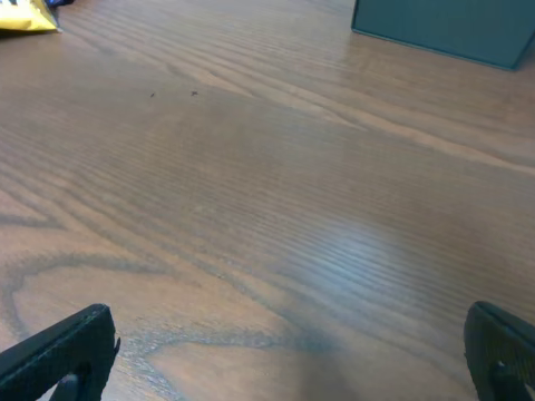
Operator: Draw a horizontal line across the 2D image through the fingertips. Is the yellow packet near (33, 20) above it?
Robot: yes
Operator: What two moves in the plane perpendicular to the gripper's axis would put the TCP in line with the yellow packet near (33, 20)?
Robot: 26.4cm to the left / 8.5cm up
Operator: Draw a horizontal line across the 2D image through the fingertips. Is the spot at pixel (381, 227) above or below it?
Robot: above
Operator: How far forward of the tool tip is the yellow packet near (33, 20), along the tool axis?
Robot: 34.4cm
